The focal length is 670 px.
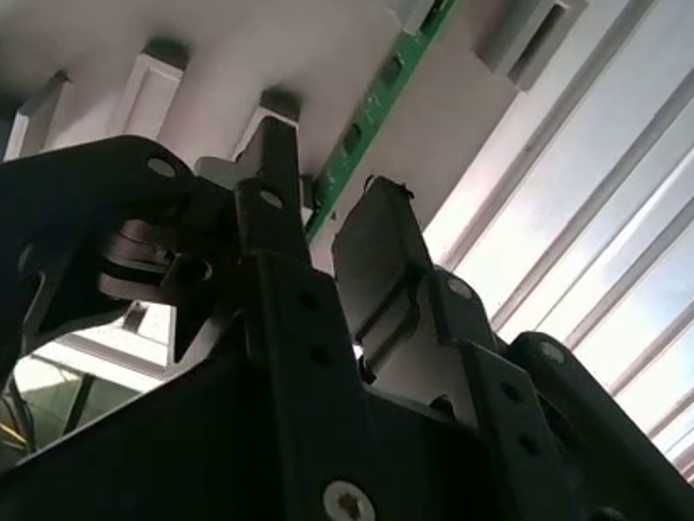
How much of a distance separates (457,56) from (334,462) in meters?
0.208

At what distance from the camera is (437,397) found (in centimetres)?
10.5

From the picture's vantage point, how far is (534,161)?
286 mm

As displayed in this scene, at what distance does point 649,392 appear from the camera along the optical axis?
1.202ft

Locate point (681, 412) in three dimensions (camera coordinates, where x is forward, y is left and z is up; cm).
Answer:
(37.5, -17.6, -8.0)

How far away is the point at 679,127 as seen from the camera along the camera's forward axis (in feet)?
0.924

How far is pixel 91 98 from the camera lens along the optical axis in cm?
24.8

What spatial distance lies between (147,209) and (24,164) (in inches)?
0.76

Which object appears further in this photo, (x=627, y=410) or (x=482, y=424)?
(x=627, y=410)

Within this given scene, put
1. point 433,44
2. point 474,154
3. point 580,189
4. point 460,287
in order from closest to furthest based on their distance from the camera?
point 460,287 < point 433,44 < point 474,154 < point 580,189

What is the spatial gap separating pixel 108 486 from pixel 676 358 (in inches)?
13.61

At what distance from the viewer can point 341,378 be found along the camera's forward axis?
0.274 ft

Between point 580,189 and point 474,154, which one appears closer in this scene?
point 474,154

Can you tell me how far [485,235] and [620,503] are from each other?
20.8cm

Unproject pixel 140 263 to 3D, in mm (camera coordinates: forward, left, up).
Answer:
(108, 34, -1)

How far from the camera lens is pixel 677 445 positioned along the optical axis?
39.1cm

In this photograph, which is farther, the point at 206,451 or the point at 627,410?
the point at 627,410

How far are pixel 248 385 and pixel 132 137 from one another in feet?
0.176

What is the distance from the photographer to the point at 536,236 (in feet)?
1.010

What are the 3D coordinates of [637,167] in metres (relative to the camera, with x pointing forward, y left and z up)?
(0.291, -0.122, 0.039)

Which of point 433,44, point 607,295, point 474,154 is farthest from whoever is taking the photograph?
point 607,295

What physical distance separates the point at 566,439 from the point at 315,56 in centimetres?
17.5

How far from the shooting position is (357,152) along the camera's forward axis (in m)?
0.250
